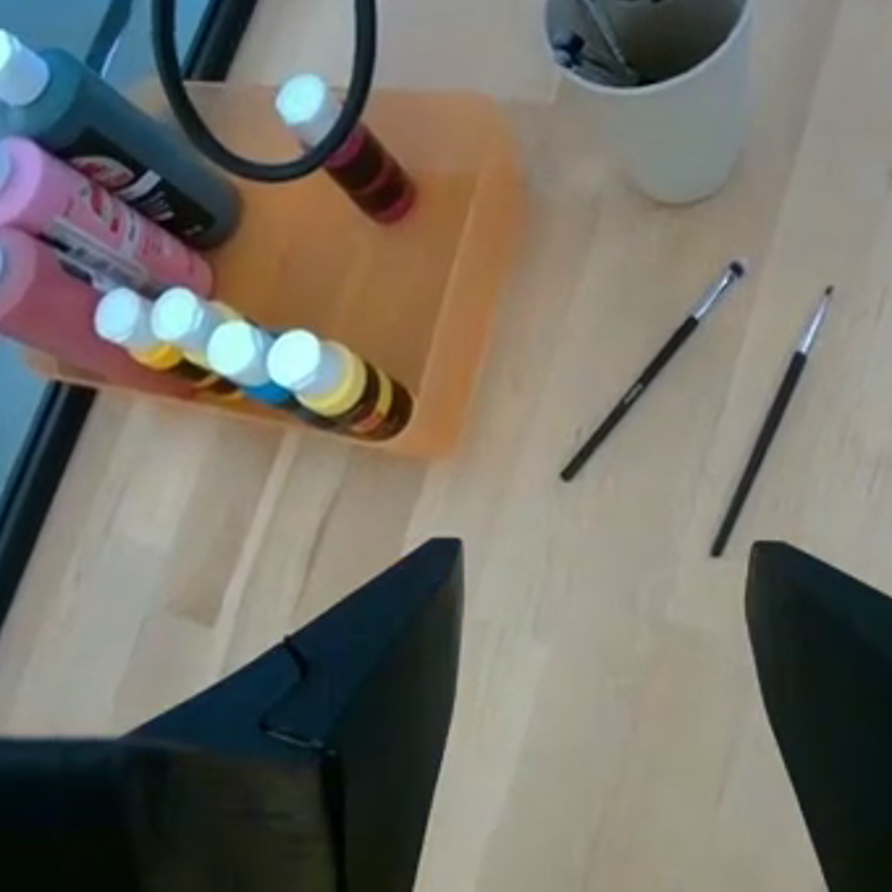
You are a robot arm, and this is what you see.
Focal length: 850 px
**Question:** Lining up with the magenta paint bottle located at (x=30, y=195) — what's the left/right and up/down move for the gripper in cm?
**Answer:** 24.8 cm left / 2.3 cm up

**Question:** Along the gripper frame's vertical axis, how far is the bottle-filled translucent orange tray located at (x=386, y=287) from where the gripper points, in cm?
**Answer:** 3.5 cm down

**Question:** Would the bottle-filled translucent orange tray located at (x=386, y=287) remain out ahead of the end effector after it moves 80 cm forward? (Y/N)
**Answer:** N

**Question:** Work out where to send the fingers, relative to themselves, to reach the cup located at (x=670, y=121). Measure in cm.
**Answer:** 5.0 cm right / 5.5 cm up / 28.5 cm forward

